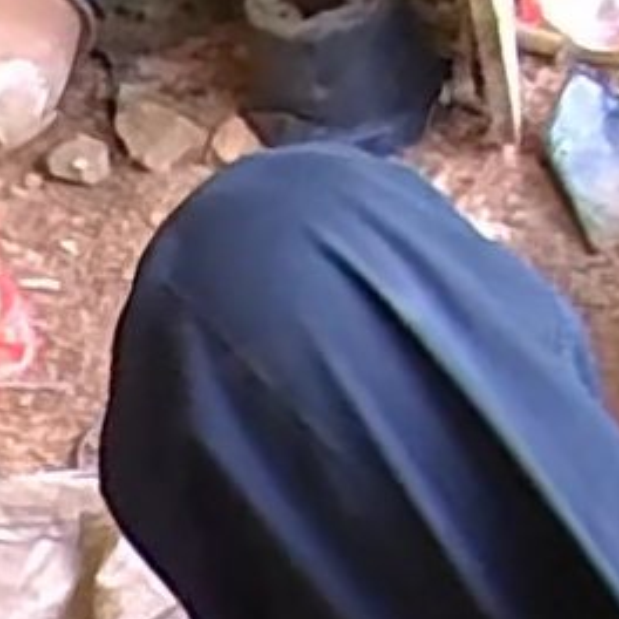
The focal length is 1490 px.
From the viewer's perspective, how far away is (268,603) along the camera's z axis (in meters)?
0.502

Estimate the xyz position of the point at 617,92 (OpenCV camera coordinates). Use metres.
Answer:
(0.264, -0.186, 1.272)

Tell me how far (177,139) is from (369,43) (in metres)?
0.195

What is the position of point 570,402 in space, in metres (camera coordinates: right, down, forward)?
(0.089, 0.031, 0.502)

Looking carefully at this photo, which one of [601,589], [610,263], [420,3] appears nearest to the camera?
[601,589]

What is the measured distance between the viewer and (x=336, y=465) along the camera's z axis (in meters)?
0.474

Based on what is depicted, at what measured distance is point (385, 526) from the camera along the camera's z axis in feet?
1.559

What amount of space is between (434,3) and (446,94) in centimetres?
17.4

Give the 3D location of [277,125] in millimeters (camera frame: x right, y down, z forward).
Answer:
(-27, -160, 1301)

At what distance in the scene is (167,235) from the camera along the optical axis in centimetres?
49.8

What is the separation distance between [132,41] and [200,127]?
0.175 m

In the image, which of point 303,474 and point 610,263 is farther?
point 610,263

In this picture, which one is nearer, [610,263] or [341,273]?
[341,273]

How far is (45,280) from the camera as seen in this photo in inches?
48.71

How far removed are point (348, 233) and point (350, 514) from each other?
9.0cm

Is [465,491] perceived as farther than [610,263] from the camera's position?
No

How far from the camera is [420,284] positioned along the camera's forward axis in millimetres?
484

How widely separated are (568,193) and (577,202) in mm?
11

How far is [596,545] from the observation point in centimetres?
47.4

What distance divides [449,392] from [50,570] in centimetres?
60.7

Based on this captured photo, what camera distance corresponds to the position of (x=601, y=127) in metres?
1.221

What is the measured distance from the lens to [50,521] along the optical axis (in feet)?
3.409

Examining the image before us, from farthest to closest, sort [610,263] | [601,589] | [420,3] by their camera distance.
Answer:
[420,3], [610,263], [601,589]
